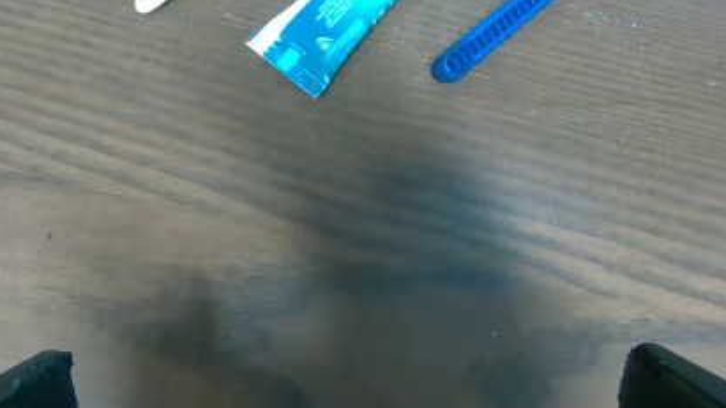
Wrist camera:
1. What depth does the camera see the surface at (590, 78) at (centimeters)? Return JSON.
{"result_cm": 22.4}
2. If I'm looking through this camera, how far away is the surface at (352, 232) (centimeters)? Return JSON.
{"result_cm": 18.8}
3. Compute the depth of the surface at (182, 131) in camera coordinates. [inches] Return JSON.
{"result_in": 7.6}
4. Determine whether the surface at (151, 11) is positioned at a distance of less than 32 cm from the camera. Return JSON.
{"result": true}
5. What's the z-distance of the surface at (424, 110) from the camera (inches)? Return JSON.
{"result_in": 8.2}
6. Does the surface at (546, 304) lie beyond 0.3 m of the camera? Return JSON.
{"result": false}
